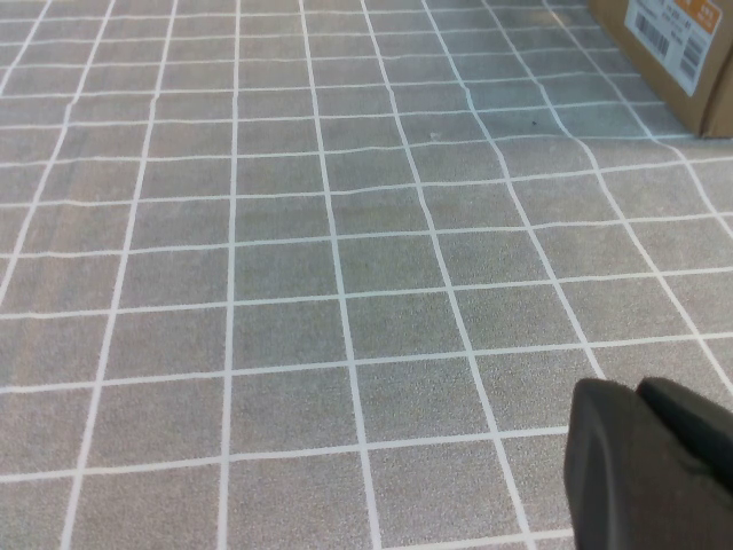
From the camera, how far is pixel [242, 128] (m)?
The depth is 0.410 metres.

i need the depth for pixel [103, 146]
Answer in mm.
Pixel [103, 146] sits about 391 millimetres away.

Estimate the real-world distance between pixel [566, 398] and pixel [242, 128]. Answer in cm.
Around 24.7 centimetres.

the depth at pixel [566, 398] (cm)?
Pixel [566, 398] sits about 26.6 centimetres away.

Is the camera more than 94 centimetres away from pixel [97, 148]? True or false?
false

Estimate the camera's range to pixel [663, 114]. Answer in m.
It's 0.428 metres away.

